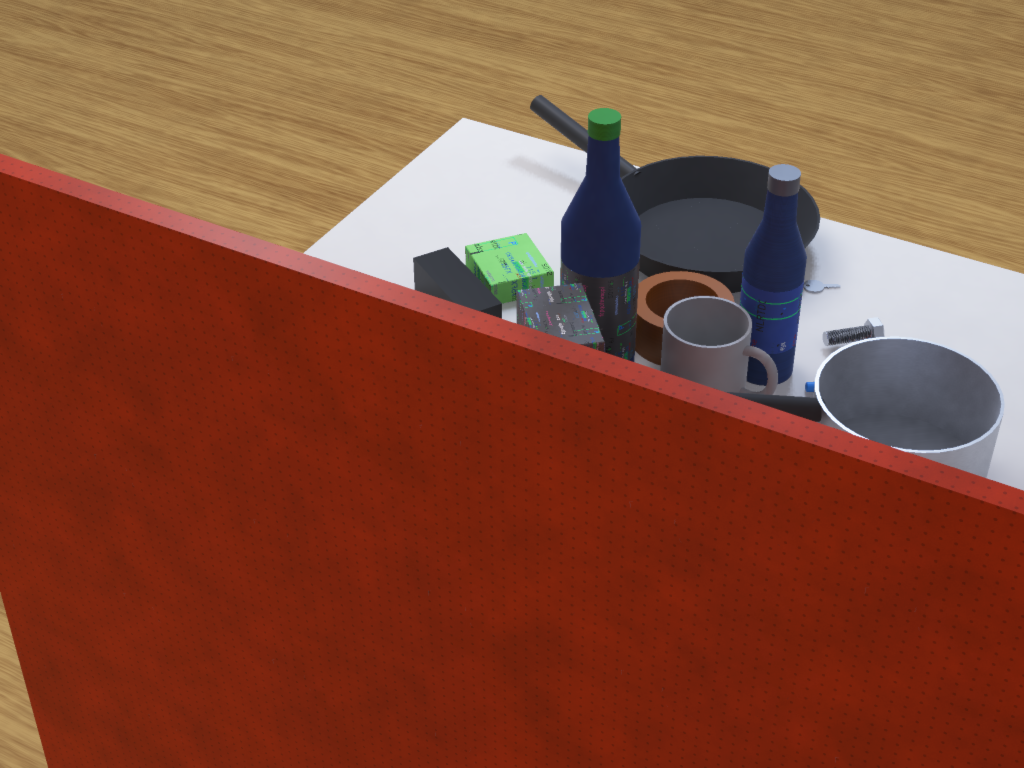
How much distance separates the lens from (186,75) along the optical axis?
3807 mm

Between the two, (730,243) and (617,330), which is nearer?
(617,330)

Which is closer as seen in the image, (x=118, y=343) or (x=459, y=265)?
(x=118, y=343)

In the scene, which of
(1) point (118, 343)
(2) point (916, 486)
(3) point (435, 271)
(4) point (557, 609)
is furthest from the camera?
(3) point (435, 271)

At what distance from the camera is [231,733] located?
5.051ft

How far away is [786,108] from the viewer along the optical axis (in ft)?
12.057

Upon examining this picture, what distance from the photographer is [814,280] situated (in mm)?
1836

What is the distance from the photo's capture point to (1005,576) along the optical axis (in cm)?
98.3

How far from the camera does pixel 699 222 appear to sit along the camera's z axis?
1.926 m

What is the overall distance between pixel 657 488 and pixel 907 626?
17.8 cm

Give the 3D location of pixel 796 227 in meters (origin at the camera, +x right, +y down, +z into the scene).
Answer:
(0.271, -0.149, 1.606)

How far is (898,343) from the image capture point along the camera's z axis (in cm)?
160.2

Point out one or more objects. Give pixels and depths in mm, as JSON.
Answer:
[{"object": "box", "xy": [509, 266], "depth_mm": 1816}, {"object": "key", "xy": [817, 286], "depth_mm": 1827}]

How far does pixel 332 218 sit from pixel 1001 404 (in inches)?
79.25

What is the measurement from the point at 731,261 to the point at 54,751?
89.2 centimetres

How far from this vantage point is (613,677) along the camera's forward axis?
1.217 m

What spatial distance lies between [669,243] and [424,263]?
0.947 ft

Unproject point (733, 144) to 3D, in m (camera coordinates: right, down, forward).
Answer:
(0.468, -0.506, 3.555)
